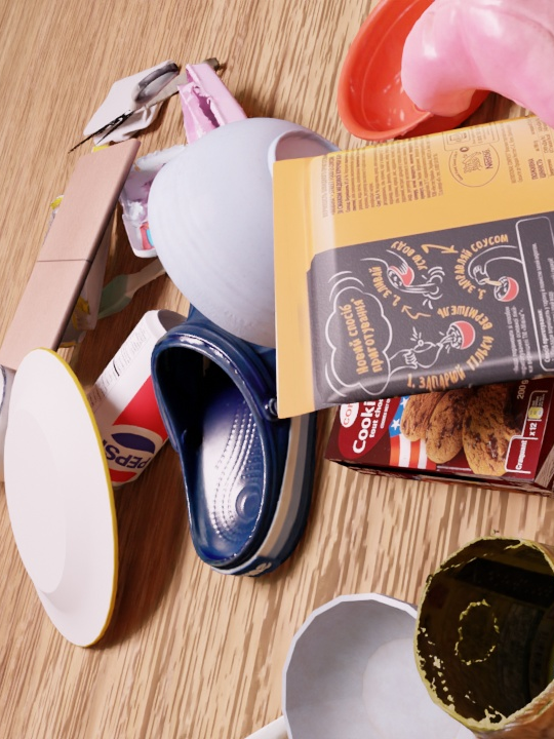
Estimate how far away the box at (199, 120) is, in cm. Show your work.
Opposite edges: (221, 79), (131, 249)
Physical span ≈ 15.3 cm
Span in pixels = √((221 − 131)² + (249 − 79)²) = 192 px
Focal length ≈ 940 px
Depth = focal length × physical span / span in pixels = 940 × 15.3 / 192 = 74.9 cm
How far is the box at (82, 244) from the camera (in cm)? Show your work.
Opposite edges: (98, 149), (53, 348)
Physical span ≈ 19.5 cm
Span in pixels = √((98 − 53)² + (348 − 149)²) = 204 px
Depth = focal length × physical span / span in pixels = 940 × 19.5 / 204 = 89.9 cm
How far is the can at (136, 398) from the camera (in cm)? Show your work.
Opposite edges: (145, 313), (121, 485)
Physical span ≈ 13.2 cm
Span in pixels = √((145 − 121)² + (485 − 313)²) = 174 px
Depth = focal length × physical span / span in pixels = 940 × 13.2 / 174 = 71.3 cm
